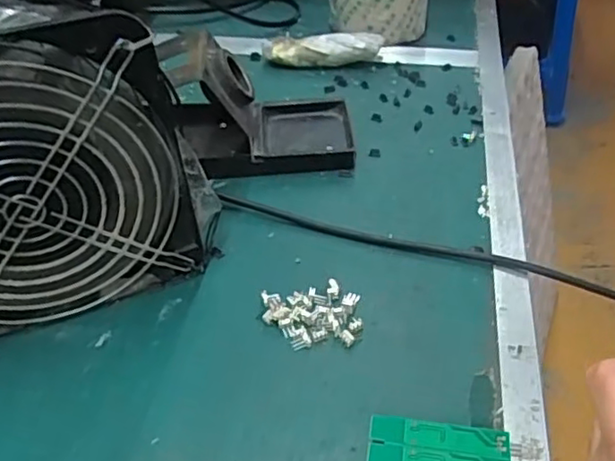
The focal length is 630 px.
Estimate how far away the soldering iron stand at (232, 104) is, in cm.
42.1
